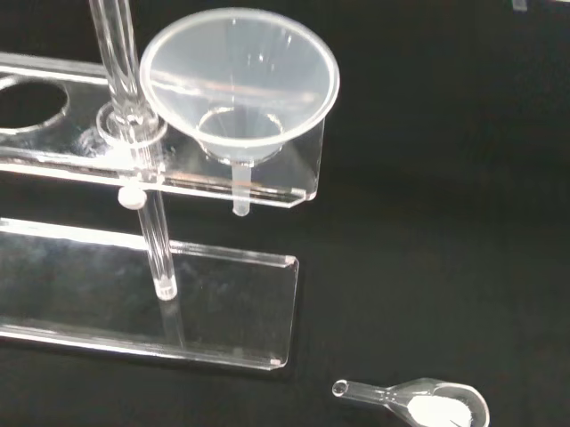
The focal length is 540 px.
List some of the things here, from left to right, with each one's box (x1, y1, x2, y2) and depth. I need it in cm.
1. clear glass tube: [90, 0, 177, 300]; 27.8 cm
2. glass weighing funnel: [140, 8, 339, 216]; 28.5 cm
3. glass weighing funnel: [332, 378, 490, 427]; 38.3 cm

